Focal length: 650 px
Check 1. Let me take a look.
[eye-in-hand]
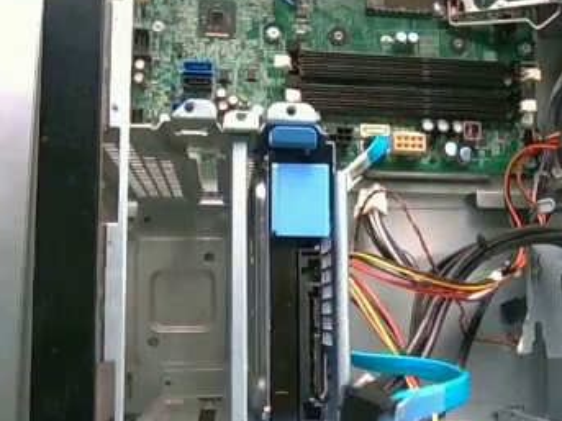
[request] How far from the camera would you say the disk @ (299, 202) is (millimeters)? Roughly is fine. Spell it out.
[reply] two hundred thirty-four millimetres
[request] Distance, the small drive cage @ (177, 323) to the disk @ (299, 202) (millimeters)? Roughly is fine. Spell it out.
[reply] one hundred seventy-one millimetres
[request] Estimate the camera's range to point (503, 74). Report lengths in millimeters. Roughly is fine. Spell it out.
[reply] three hundred ninety-five millimetres
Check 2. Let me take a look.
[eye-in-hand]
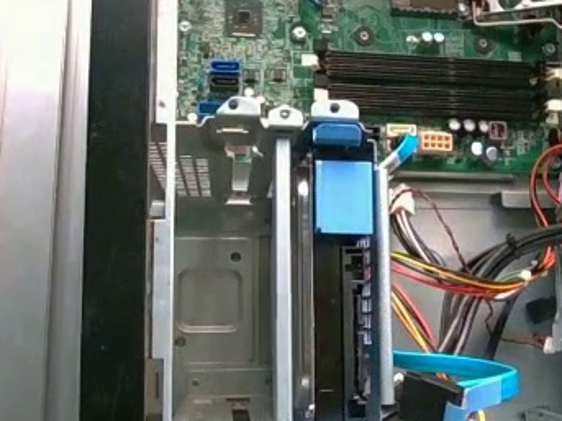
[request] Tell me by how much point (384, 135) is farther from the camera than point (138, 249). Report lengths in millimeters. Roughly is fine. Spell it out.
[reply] one hundred seventy-five millimetres
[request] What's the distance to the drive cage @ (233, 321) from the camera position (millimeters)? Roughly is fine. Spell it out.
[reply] three hundred seventy-five millimetres
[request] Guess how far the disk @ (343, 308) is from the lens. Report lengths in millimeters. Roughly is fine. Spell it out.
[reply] two hundred thirty millimetres
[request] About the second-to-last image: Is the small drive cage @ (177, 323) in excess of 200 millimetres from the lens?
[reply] yes
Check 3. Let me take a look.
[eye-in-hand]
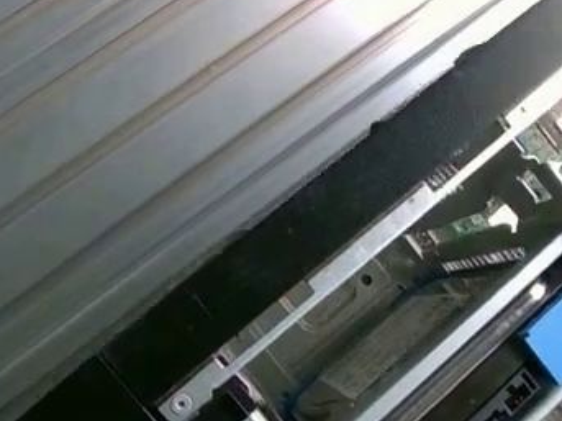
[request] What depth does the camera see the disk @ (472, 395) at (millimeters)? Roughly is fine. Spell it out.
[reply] one hundred ninety-two millimetres
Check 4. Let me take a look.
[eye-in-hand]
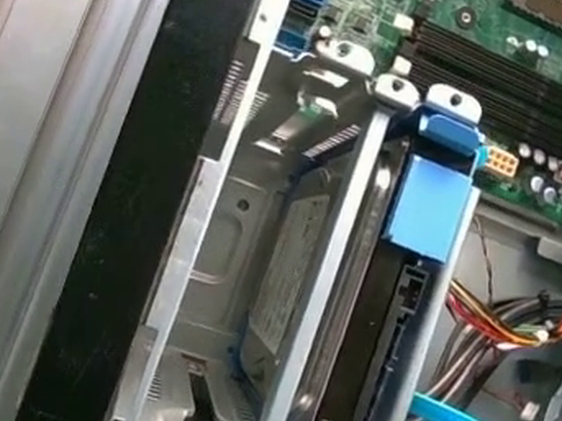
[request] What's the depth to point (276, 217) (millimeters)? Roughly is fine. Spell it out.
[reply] three hundred thirty-seven millimetres
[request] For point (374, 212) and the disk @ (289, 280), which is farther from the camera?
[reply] the disk @ (289, 280)
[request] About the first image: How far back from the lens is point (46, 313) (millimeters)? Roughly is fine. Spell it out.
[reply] two hundred four millimetres
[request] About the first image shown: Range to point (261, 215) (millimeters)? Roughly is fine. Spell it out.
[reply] two hundred thirty-nine millimetres
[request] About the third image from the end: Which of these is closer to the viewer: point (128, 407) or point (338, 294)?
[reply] point (128, 407)
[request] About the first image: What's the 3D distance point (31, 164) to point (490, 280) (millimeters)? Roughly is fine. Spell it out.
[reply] two hundred sixty-nine millimetres
